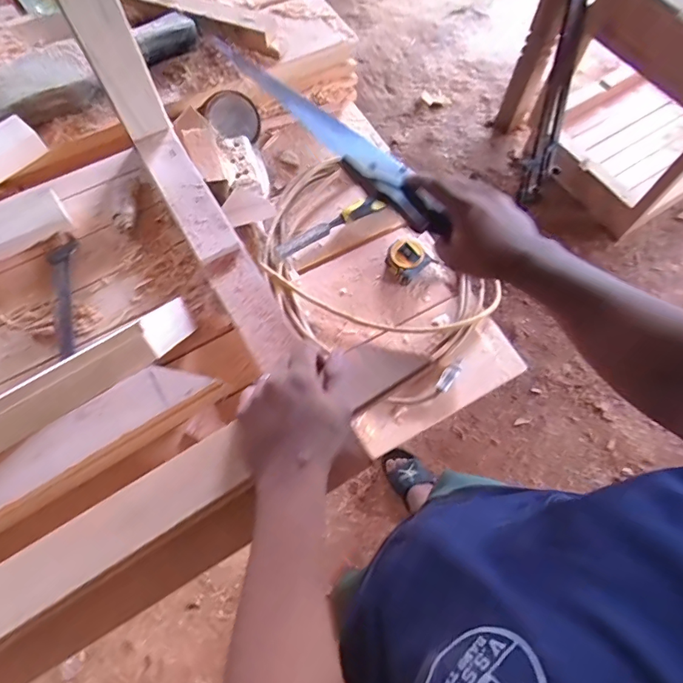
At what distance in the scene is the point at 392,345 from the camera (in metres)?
0.683

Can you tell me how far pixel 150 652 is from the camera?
1.265 metres

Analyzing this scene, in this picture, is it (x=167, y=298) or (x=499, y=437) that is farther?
(x=499, y=437)

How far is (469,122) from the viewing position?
2170mm

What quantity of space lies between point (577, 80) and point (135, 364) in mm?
2609

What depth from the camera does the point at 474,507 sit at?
0.411 meters

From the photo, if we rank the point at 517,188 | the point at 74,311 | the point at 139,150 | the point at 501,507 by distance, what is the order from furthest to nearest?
the point at 517,188
the point at 139,150
the point at 74,311
the point at 501,507

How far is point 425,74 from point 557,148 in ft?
3.042

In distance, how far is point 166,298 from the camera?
1.938 feet

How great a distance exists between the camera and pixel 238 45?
31.02 inches

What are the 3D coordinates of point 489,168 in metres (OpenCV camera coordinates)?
(0.689, -0.802, 2.093)

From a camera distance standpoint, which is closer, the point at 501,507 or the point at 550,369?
the point at 501,507

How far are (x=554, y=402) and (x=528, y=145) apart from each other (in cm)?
122.1

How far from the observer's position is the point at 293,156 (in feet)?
2.719

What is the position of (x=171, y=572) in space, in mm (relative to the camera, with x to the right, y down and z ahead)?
(-172, 233, 454)

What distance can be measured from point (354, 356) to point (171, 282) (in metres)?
0.288

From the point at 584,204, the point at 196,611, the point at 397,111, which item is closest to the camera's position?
the point at 196,611

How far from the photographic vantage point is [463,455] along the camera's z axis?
1490 millimetres

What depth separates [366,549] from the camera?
1388 mm

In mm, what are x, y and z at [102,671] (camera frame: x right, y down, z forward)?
(-652, 901, 1231)

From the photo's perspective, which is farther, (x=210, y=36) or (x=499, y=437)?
(x=499, y=437)

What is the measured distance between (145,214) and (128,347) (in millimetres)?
244

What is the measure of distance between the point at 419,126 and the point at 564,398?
54.13 inches
